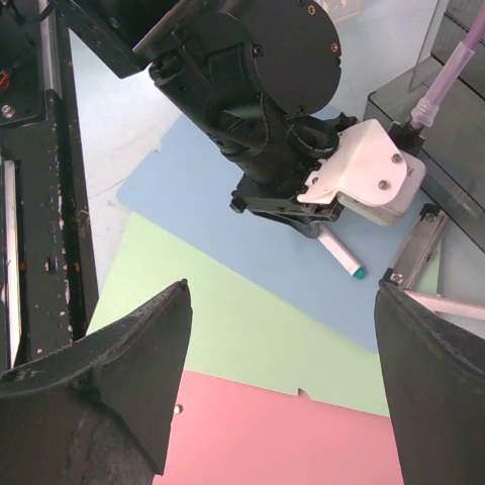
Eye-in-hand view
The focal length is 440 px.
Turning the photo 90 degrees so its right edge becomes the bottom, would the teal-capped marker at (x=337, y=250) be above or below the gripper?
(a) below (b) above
a
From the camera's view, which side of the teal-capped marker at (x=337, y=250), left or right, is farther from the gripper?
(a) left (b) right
b
